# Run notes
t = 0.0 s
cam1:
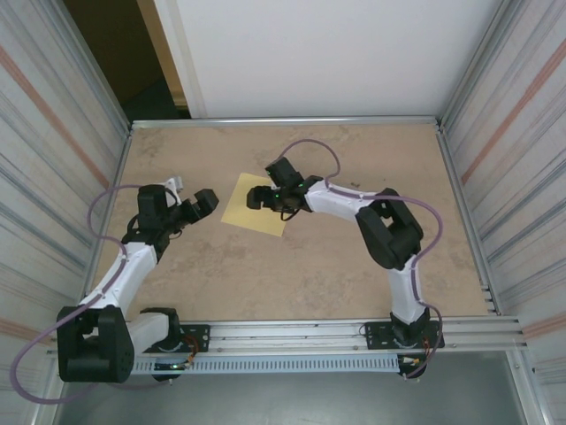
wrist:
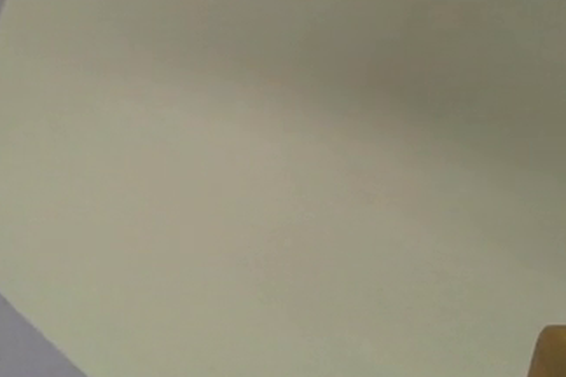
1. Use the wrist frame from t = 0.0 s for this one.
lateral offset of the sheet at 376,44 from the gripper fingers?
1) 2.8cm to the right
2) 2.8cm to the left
1
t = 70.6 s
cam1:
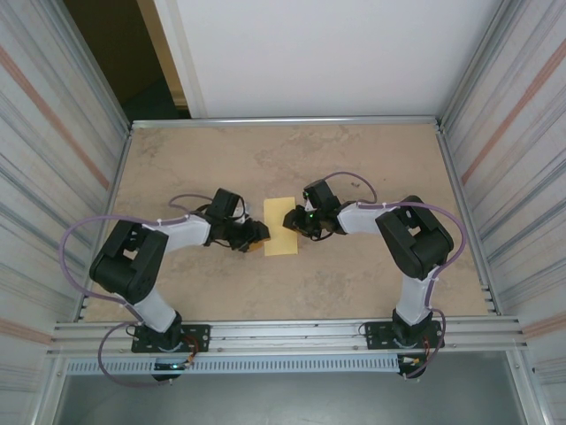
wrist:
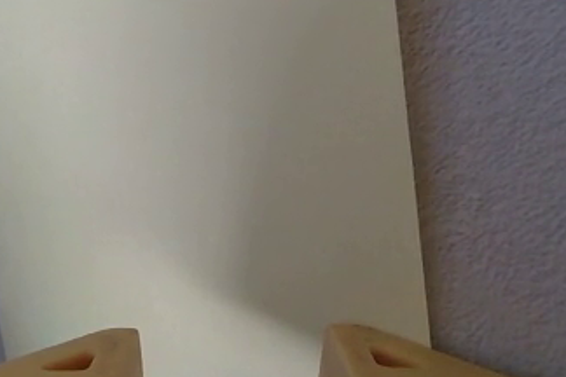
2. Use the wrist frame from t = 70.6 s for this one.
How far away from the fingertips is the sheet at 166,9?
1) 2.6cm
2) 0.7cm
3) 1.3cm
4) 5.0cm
4
